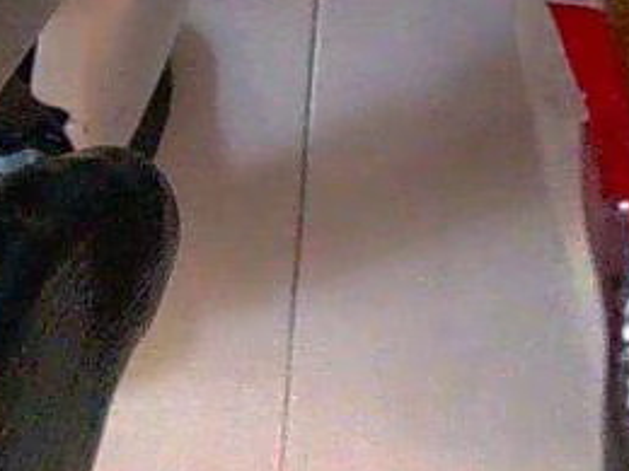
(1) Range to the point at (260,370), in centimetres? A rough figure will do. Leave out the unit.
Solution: 60
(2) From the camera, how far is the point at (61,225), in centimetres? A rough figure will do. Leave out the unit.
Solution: 8
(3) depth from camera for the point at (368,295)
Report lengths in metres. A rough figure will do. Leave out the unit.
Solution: 0.60
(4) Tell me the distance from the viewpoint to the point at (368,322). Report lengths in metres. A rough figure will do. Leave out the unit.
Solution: 0.60
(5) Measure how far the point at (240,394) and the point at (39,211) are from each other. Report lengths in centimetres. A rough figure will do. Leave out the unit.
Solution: 53
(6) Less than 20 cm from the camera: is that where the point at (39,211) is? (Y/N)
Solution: Y
